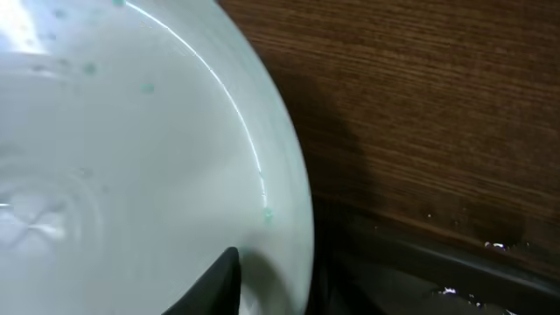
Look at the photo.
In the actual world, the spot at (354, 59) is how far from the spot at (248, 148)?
2.5 inches
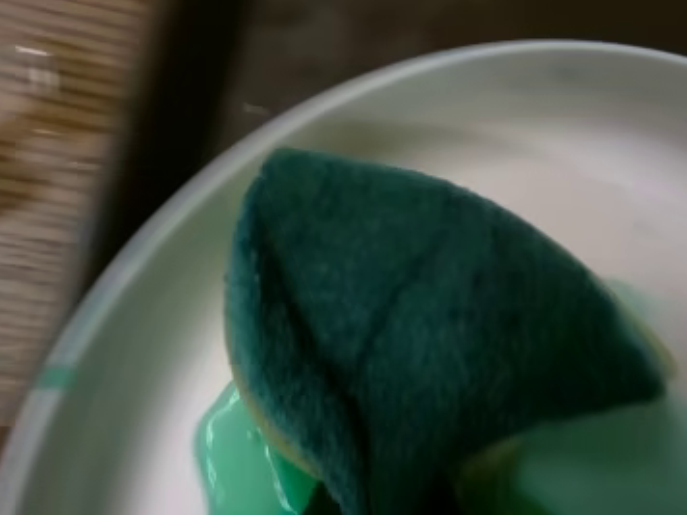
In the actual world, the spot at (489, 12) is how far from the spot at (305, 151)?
2.1 inches
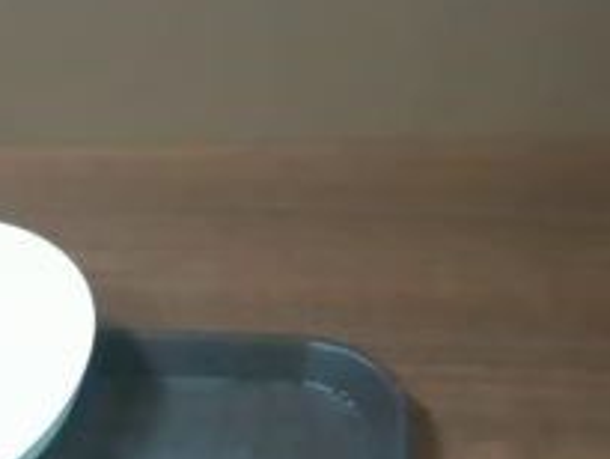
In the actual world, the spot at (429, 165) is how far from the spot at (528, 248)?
4.3 inches
